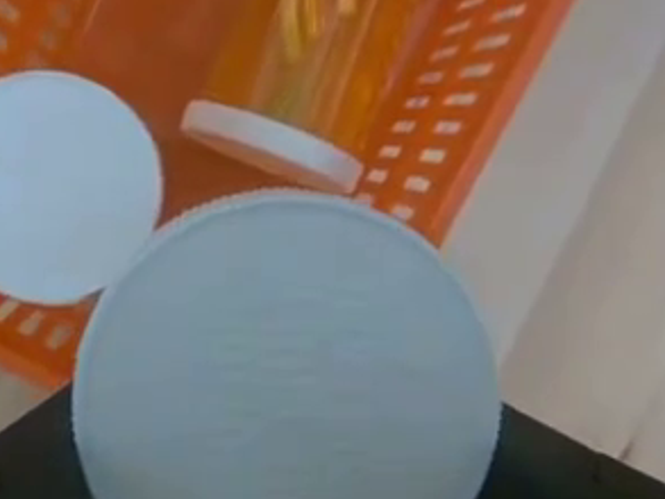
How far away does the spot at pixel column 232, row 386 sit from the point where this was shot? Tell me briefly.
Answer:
The spot at pixel column 232, row 386 sits about 7.7 cm away.
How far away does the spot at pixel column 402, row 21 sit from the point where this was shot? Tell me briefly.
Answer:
The spot at pixel column 402, row 21 sits about 19.3 cm away.
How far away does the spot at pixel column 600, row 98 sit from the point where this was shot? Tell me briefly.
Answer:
The spot at pixel column 600, row 98 sits about 22.1 cm away.
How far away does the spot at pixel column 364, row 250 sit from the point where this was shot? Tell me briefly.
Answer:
The spot at pixel column 364, row 250 sits about 8.0 cm away.
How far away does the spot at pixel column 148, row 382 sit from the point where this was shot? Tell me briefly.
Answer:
The spot at pixel column 148, row 382 sits about 7.5 cm away.
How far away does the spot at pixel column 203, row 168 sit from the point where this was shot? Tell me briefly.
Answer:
The spot at pixel column 203, row 168 sits about 20.5 cm away.
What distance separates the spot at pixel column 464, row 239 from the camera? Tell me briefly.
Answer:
Depth: 22.0 cm.
